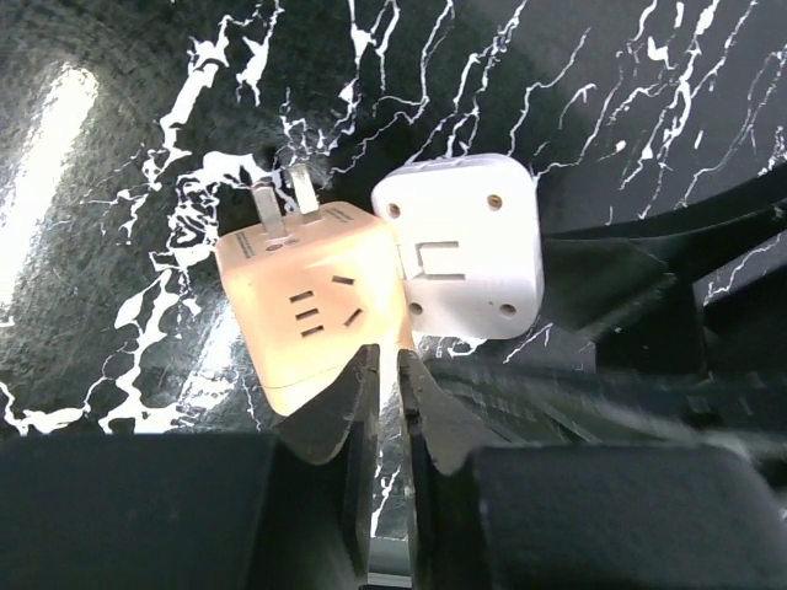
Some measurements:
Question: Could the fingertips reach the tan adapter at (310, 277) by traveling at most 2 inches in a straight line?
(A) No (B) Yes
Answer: (B) Yes

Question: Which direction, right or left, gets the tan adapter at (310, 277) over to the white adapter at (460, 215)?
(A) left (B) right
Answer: (B) right

